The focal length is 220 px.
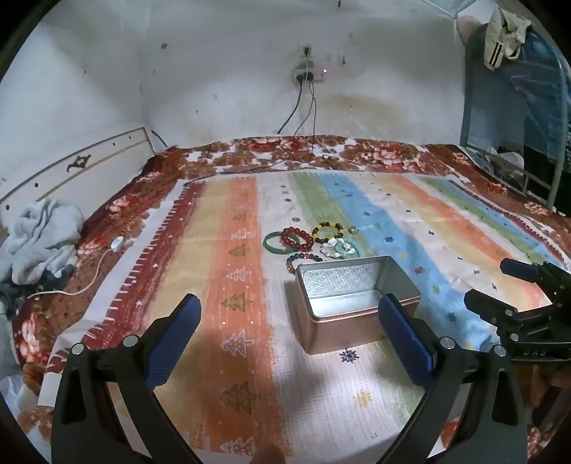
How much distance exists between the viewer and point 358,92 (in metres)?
1.03

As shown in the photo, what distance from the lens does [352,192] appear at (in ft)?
2.21

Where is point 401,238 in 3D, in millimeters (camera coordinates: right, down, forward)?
(259, 6, 457)

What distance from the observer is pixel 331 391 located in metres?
0.20

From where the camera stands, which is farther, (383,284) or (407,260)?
(407,260)

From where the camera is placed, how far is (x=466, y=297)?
13.3cm

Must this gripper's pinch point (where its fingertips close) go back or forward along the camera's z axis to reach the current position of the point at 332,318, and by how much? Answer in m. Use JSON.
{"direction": "forward", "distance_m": 0.076}

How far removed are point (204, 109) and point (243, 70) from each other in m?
0.31

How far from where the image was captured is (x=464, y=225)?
51.4 centimetres

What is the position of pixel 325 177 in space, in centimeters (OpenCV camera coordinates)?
(13.8, -21.9, 79.9)

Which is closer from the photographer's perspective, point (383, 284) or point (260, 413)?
point (260, 413)

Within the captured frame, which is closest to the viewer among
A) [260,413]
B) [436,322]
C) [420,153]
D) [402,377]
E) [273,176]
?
[260,413]

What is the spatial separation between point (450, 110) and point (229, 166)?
1.54m

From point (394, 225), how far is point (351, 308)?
30.1cm

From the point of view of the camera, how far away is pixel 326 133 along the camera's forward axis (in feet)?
3.80

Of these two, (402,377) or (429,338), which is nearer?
(429,338)

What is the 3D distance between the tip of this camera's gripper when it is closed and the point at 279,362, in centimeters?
14.6

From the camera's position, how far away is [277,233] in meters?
0.47

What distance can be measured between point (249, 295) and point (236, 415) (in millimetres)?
178

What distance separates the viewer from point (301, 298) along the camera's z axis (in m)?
0.25

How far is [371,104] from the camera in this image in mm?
1065

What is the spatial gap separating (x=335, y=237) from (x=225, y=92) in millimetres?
1057

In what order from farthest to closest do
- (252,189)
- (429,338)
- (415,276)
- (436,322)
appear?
1. (252,189)
2. (415,276)
3. (436,322)
4. (429,338)

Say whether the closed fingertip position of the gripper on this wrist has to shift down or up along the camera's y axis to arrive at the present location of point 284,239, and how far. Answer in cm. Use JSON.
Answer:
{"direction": "up", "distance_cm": 2.7}

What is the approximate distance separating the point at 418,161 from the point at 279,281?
110.8 cm

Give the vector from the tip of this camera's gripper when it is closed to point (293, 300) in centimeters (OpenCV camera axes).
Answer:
(0.7, 6.0, 18.3)

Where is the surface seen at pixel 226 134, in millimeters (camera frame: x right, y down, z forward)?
(-357, -579, 1122)
